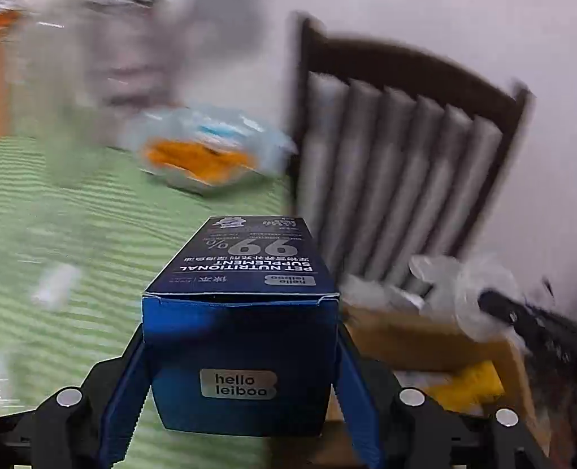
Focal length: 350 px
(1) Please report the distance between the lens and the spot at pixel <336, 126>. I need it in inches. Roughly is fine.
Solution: About 20in
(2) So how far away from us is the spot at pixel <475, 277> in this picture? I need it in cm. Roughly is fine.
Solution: About 25cm
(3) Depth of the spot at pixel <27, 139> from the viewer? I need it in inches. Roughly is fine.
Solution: About 19in
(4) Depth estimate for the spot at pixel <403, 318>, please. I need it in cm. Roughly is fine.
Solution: About 51cm
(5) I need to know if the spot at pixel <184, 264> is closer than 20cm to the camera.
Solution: Yes
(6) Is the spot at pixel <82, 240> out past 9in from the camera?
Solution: Yes
